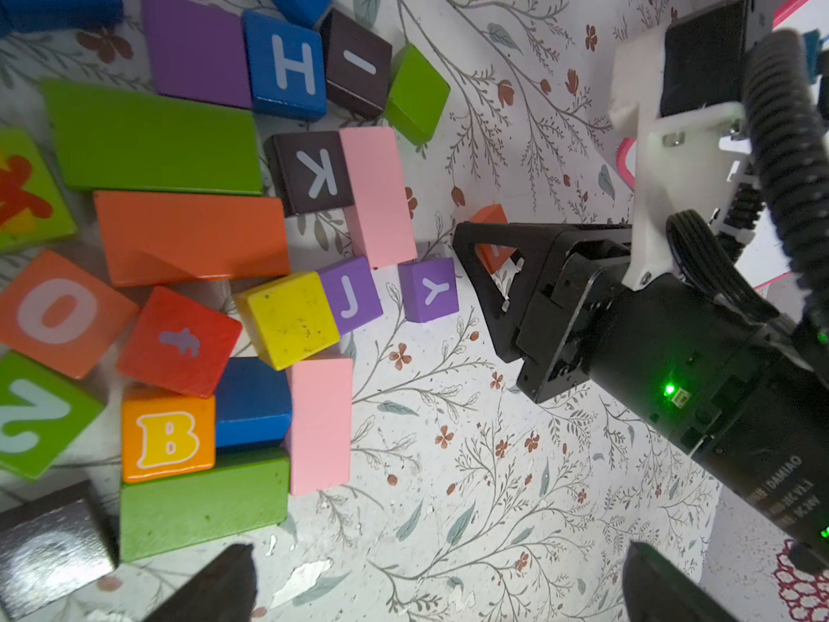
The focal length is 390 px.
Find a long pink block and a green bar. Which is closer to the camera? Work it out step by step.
Long pink block: pixel (380, 229), depth ≈ 19.0 cm
Green bar: pixel (181, 511), depth ≈ 15.1 cm
Depths: 15.1 < 19.0
Answer: green bar
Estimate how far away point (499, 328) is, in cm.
19.4
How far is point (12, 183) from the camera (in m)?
0.111
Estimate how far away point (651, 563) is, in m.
0.082
